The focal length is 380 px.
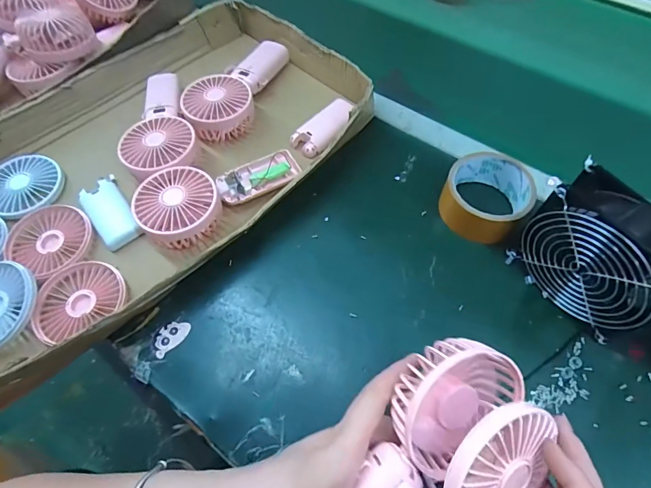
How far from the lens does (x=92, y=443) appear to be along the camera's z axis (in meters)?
1.007

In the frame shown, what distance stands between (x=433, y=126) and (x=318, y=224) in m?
0.204

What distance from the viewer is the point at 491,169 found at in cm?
42.9

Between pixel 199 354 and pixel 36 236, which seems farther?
pixel 36 236

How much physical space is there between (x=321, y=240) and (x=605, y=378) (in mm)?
294

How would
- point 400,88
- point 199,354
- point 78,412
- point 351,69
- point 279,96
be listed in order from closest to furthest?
point 199,354 < point 351,69 < point 279,96 < point 400,88 < point 78,412

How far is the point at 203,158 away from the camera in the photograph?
46.5 cm

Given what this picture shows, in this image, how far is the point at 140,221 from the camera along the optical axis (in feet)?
1.268

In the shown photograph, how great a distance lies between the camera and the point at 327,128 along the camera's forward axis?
473mm

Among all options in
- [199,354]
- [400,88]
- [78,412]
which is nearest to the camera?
[199,354]

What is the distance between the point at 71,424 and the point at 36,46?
935 mm

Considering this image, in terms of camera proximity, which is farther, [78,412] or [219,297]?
[78,412]

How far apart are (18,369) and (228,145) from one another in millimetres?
321

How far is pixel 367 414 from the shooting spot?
0.238 m

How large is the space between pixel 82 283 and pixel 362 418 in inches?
12.77

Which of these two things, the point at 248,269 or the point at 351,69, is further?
the point at 351,69

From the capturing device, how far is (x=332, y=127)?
1.556 feet

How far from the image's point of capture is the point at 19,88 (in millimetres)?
508

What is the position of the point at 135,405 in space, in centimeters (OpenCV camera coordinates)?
(-48.7, 41.5, 97.6)

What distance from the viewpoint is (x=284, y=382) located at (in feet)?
1.152

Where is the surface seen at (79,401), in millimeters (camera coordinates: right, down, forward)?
(-658, 422, 1015)

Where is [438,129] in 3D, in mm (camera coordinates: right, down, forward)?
(144, -146, 485)

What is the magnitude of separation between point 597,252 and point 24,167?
1.988 feet
